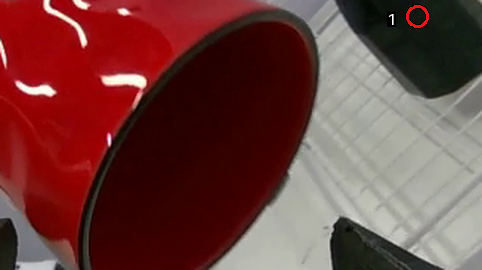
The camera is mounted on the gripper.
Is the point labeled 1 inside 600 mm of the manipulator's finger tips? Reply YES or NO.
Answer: YES.
